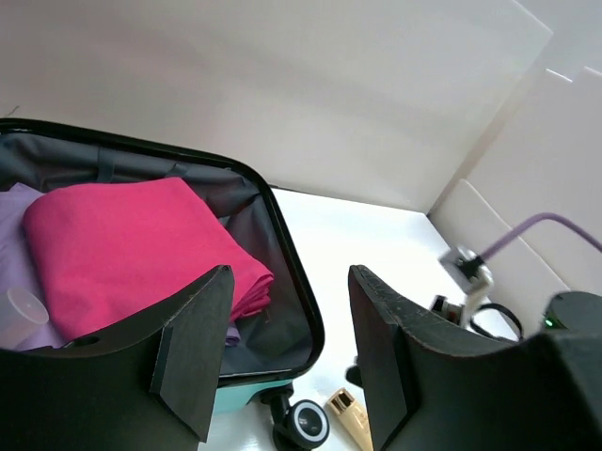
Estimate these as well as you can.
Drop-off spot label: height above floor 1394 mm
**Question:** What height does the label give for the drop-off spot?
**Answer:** The label gives a height of 1394 mm.

**Question:** Do you know how far the fingertips are from the pink cloth seen at 132,244 in centimetres?
**Answer:** 38.4 cm

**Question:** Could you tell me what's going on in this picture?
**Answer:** Two black gripper fingers reach over a white surface, next to an open suitcase with a dark lining. Folded bright pink fabric lies inside it on top of some purple fabric. A caster wheel and a small tan piece are visible near the fingers, and a blurry robotic device with a purple cable is on the right.

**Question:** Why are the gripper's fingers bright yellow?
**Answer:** They aren't yellow; the gripper's fingers are black.

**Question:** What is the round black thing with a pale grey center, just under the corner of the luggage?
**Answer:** A caster wheel

